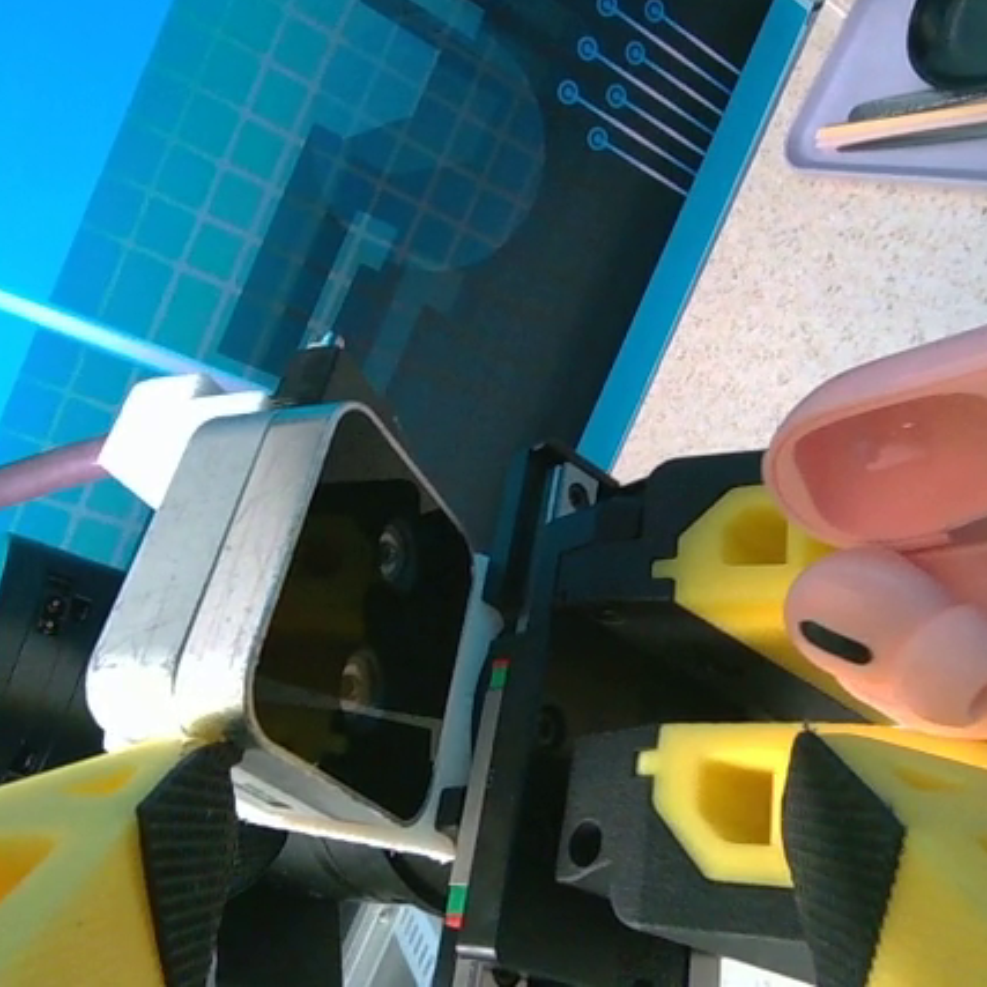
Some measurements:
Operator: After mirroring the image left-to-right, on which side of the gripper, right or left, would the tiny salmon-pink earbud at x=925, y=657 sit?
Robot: Left.
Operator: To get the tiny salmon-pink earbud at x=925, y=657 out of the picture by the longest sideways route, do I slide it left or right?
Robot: Left.
